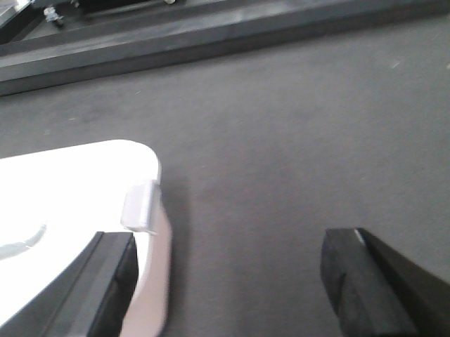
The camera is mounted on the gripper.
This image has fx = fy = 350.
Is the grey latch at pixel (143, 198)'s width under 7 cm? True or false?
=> True.
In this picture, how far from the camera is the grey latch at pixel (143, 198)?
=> 34.5 cm.
